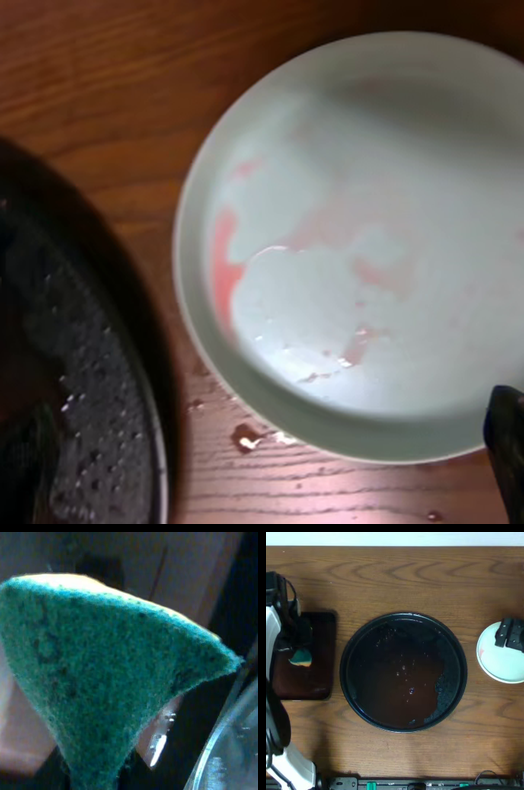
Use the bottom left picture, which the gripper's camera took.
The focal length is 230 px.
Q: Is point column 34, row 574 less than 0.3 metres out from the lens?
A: Yep.
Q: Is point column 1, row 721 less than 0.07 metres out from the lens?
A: Nope.
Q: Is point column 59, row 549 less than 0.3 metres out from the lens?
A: Yep.
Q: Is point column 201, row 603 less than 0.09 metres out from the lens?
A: Nope.
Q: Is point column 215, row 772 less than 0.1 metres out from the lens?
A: Nope.
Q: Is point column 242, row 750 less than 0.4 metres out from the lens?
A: Yep.
